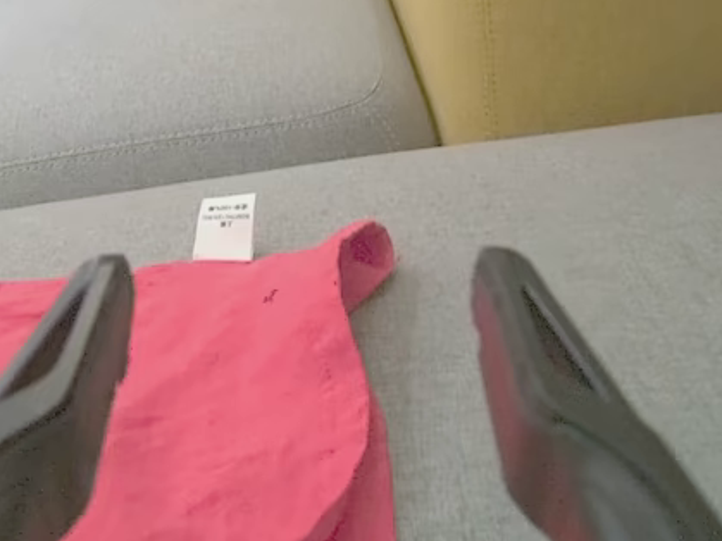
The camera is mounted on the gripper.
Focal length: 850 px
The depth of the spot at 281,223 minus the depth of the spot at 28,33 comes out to -40.5 cm.
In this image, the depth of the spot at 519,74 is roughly 57.7 cm.
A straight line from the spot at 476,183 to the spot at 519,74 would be 19.0 cm long.
